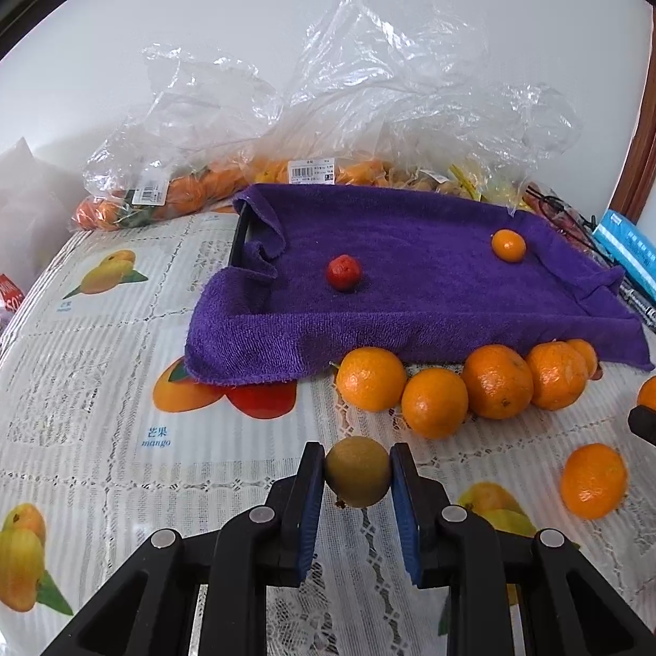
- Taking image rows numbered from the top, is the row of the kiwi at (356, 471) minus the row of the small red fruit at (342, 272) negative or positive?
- positive
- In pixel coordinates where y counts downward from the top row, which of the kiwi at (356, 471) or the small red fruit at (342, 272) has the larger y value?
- the kiwi
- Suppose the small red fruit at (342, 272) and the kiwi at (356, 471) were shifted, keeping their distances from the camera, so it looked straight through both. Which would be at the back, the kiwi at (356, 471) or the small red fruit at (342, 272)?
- the small red fruit
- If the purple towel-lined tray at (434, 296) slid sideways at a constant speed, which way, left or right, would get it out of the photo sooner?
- right
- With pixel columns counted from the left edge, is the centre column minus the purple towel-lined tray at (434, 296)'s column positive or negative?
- negative
